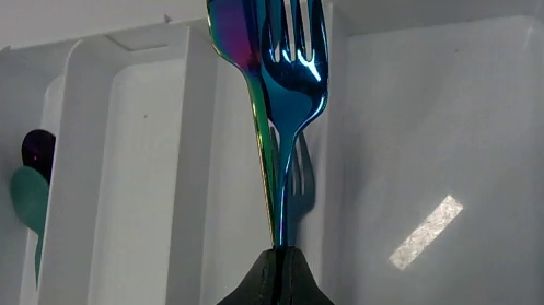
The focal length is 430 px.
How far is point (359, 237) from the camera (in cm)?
21.6
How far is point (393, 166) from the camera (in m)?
0.22
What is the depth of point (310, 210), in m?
0.23
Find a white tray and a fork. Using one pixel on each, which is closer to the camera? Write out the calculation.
White tray: at (453, 113), depth ≈ 21.0 cm
Fork: at (294, 74), depth ≈ 13.4 cm
Comparison: 13.4 < 21.0
Closer: fork
